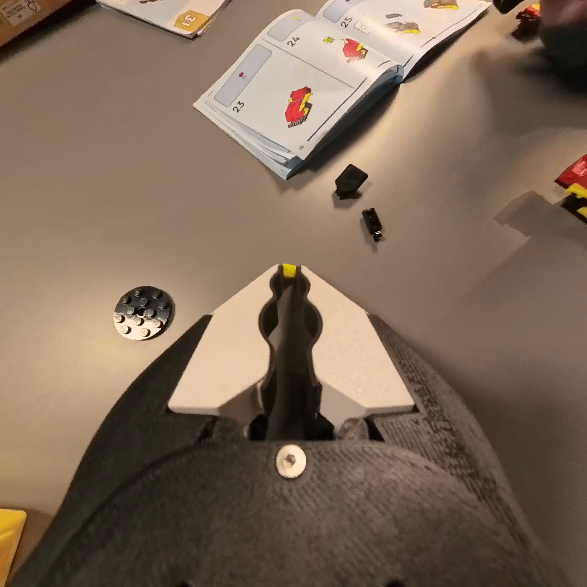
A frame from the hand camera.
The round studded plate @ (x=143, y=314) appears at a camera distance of 144 mm.
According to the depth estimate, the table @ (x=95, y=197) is 170 mm from the camera.
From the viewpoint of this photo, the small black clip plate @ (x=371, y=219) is 160 mm away.
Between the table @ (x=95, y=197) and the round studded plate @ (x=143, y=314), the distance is 96 mm.
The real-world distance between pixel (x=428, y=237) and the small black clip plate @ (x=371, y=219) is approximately 40 mm.
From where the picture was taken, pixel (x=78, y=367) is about 138 mm away.
